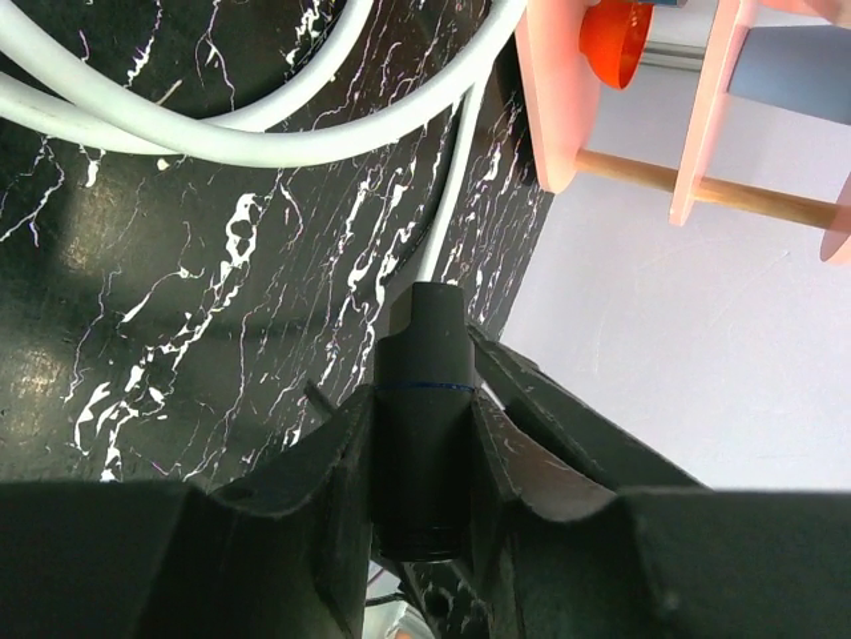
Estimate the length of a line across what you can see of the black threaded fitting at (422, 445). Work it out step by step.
Real size ≈ 6.3 cm
Edges: (419, 561), (427, 282)
Apparent size = √((427 - 419)² + (561 - 282)²) = 279 px
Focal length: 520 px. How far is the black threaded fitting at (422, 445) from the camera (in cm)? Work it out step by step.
Depth = focal length × real size / apparent size = 520 × 6.3 / 279 = 11.7 cm
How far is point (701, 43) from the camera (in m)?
0.78
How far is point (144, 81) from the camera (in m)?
0.22
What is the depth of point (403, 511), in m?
0.11
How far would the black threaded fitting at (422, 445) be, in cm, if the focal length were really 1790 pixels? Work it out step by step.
Depth = focal length × real size / apparent size = 1790 × 6.3 / 279 = 40.4 cm
